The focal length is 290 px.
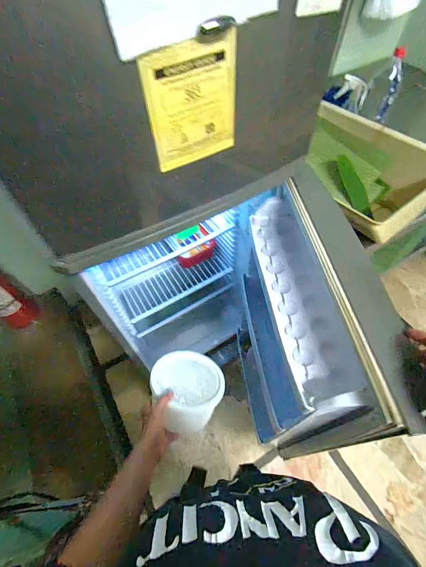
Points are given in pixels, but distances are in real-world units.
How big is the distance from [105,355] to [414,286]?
1619mm

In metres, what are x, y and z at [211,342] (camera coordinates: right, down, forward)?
(-0.008, 0.271, 1.302)

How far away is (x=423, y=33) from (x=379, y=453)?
6.867 feet

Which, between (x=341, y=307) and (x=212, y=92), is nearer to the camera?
(x=212, y=92)

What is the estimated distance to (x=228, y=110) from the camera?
1.292 ft

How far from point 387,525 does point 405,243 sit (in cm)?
103.5

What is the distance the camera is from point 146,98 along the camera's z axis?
1.072ft

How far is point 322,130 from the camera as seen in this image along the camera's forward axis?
3.376ft

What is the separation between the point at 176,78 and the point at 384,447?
1.446m

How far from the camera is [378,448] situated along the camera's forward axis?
1187mm

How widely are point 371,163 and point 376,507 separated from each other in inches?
48.61

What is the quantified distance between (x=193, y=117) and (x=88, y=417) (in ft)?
1.978

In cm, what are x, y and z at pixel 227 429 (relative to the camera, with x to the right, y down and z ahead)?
(6.1, 63.4, 124.1)

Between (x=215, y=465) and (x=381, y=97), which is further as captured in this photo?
(x=215, y=465)

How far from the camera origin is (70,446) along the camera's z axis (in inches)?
21.94

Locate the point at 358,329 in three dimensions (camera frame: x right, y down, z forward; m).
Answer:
(0.212, 0.067, 0.416)

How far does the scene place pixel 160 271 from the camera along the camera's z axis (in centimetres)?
113.6

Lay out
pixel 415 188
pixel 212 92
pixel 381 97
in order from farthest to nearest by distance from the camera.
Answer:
pixel 381 97 > pixel 415 188 > pixel 212 92

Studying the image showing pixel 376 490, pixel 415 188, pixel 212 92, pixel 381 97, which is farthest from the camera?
pixel 376 490

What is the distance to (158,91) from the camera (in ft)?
1.068

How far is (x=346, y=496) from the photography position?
3.557ft

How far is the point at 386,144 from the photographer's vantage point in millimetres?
857

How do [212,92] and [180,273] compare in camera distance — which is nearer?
[212,92]
